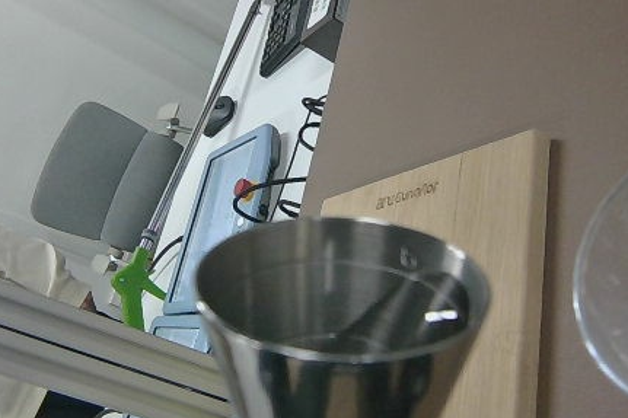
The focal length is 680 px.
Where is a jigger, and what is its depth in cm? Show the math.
Pixel: (363, 379)
Endpoints: (213, 348), (468, 348)
Size in pixels = 468 - 213 = 255 px
Real size ≈ 6.8 cm
Distance = focal length × real size / size in pixels = 680 × 6.8 / 255 = 18.1 cm
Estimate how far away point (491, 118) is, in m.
0.516
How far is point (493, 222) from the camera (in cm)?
44.4
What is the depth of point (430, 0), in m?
0.670
